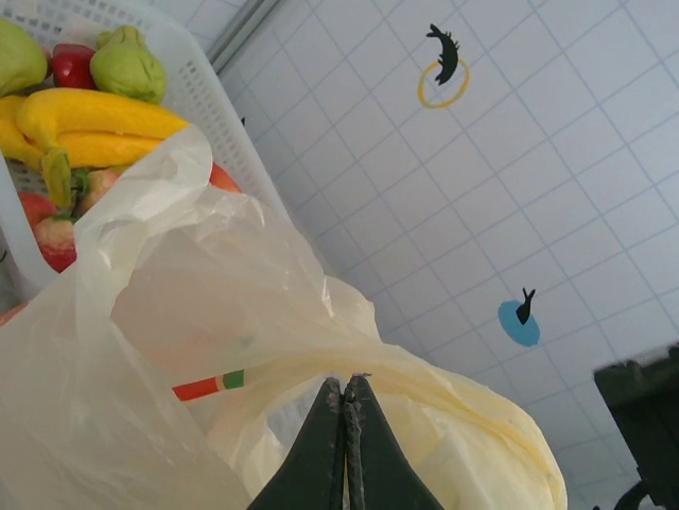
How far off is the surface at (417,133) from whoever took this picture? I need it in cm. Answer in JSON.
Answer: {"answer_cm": 66}
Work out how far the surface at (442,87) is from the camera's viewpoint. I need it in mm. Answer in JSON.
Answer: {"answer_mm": 626}
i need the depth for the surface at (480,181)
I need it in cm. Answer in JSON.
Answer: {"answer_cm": 64}
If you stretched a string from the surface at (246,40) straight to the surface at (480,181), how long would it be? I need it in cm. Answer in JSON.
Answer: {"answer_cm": 47}
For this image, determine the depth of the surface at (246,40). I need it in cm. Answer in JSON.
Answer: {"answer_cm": 72}
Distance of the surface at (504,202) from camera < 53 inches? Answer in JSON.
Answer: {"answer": true}
